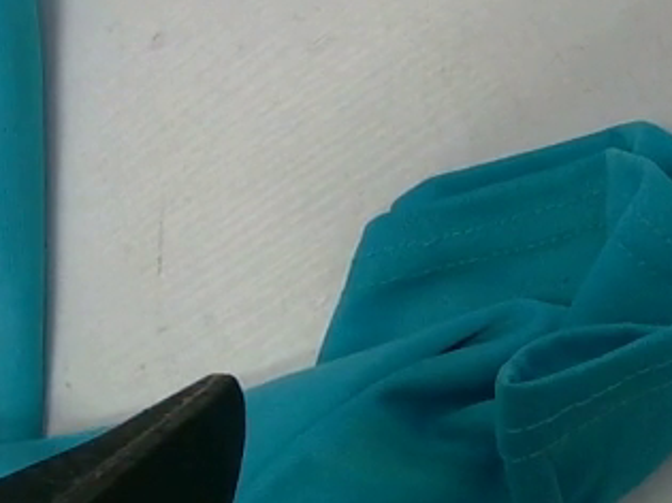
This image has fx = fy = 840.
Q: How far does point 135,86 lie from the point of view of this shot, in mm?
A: It's roughly 254 mm from the lens.
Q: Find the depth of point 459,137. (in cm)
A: About 21.3 cm.
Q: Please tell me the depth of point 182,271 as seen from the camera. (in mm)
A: It's roughly 240 mm from the lens.
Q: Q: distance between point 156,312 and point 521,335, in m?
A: I'd say 0.106 m.
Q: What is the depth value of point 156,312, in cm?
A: Looks like 24.2 cm.
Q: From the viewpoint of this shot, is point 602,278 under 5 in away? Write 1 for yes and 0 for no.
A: 0
